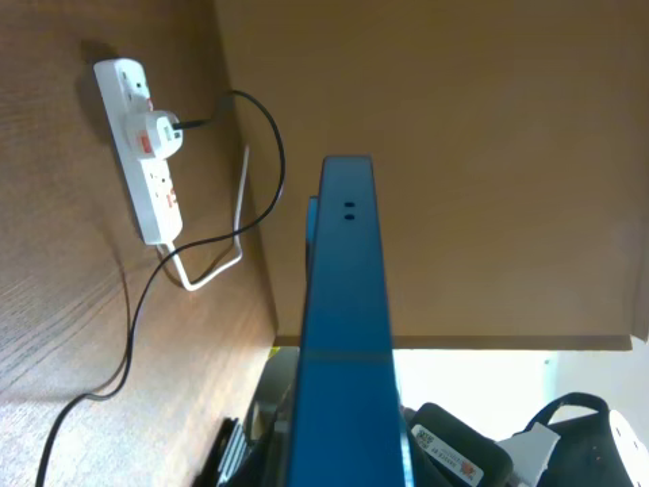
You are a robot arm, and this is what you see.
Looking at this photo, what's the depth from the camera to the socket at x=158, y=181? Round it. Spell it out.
Fifty-three centimetres
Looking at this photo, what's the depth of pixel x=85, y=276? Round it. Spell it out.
Forty-three centimetres
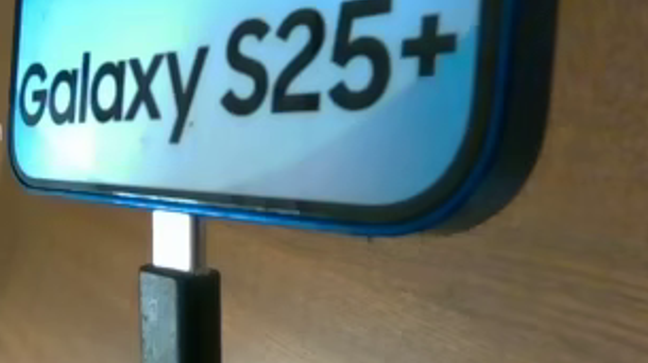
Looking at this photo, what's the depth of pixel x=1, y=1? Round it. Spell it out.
Seventy-seven centimetres
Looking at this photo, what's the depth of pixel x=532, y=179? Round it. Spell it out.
Thirty-five centimetres
